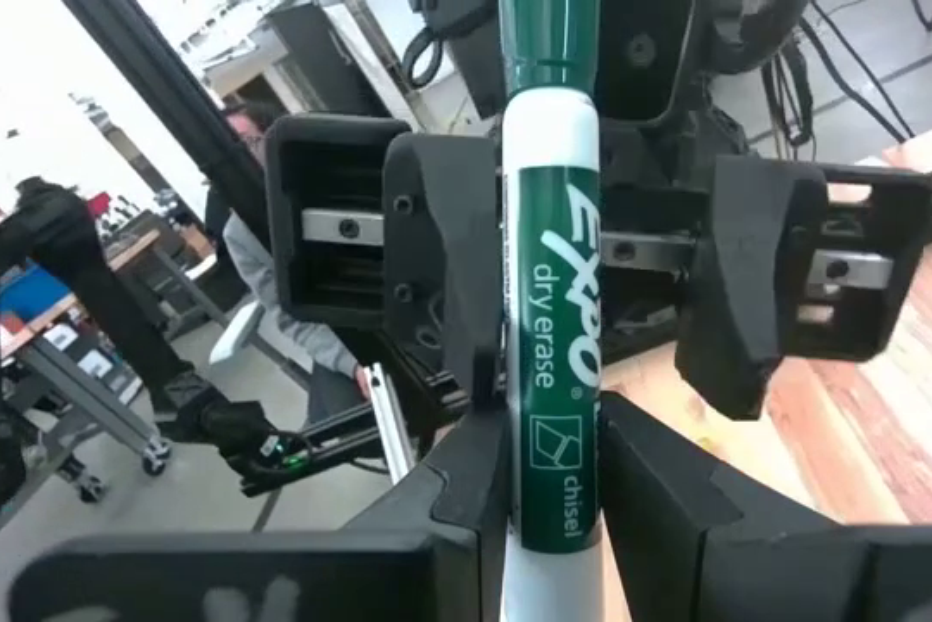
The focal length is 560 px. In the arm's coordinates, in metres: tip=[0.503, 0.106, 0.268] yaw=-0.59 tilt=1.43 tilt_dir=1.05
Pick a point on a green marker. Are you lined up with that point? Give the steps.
Green marker: at (546, 346)
Spot straight below the gripper: (550, 409)
Gap right in the image ~ 0.007 m
Gap up in the image ~ -0.010 m (measured in the arm's xy plane; from this camera angle, the point appears above the landing spot)
Image right, in the arm's axes = (cos(yaw), sin(yaw)) = (cos(-0.59), sin(-0.59)) = (0.831, -0.556)
Image up, in the arm's axes = (-sin(yaw), cos(yaw)) = (0.556, 0.831)
Move = gap right * image right + gap up * image up = 0.007 * (0.831, -0.556) + (-0.010) * (0.556, 0.831) = (0.000, -0.012) m
New position = tip + move = (0.503, 0.106) + (0.000, -0.012) = (0.503, 0.094) m
Distance to move = sqrt(0.000**2 + (-0.012)**2) = 0.012 m
Lined up (within 0.02 m)? 0.012 < 0.02, so yes
